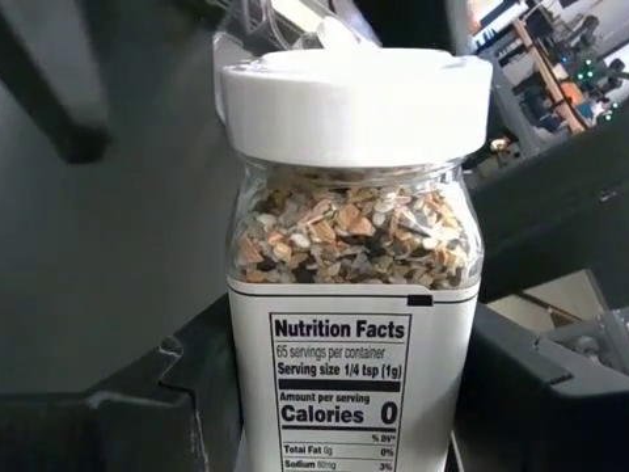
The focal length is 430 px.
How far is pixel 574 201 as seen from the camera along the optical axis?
155.8 centimetres

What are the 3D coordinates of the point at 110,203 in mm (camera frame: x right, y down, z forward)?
(-138, -22, 284)

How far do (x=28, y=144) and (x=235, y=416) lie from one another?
26.3cm

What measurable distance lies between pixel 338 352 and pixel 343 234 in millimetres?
21

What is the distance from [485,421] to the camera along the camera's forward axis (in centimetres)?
7.5

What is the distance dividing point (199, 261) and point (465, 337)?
26.5 cm

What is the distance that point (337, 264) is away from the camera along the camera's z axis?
6.6cm

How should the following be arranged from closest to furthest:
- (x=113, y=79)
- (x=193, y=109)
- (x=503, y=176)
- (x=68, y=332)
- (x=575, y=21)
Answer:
(x=68, y=332)
(x=113, y=79)
(x=193, y=109)
(x=503, y=176)
(x=575, y=21)

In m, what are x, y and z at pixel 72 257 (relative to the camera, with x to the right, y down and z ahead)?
(-0.145, 0.013, 0.252)

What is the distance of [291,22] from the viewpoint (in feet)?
1.36

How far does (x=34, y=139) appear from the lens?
0.877 feet

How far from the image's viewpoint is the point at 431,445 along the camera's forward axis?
0.08 meters

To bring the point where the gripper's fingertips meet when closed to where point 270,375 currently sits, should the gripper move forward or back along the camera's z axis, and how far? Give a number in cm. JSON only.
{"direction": "back", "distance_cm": 3.5}

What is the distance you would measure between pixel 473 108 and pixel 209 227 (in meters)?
0.29

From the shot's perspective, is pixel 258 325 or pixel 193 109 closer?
pixel 258 325

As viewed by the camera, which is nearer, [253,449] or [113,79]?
[253,449]

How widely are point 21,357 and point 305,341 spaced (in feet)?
0.69

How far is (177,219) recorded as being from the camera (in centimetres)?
31.7

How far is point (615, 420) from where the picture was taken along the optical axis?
48 mm

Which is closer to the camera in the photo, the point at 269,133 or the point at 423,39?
the point at 269,133

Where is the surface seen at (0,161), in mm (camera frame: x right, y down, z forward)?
(-186, -44, 247)

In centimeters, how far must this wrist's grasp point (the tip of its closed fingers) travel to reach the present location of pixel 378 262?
4.6

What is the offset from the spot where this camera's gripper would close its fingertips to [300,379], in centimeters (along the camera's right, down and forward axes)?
(-1.1, 0.7, -3.5)

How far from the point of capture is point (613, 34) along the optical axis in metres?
3.60

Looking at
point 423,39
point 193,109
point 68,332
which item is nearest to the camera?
point 423,39

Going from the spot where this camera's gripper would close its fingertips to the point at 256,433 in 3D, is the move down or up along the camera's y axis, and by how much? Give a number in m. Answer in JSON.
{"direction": "down", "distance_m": 0.020}

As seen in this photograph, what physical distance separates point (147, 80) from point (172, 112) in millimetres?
33
